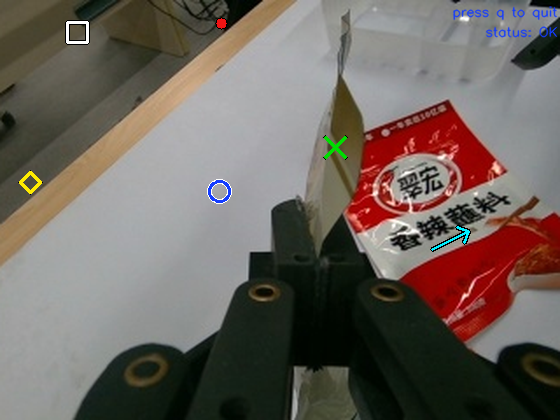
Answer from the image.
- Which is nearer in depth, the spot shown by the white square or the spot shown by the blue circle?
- That's the spot shown by the blue circle.
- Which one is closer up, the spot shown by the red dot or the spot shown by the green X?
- It looks like the spot shown by the green X is nearer.
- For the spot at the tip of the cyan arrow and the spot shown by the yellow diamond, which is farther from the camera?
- It's the spot shown by the yellow diamond.
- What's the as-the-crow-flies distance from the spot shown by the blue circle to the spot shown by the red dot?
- They're about 65.9 inches apart.
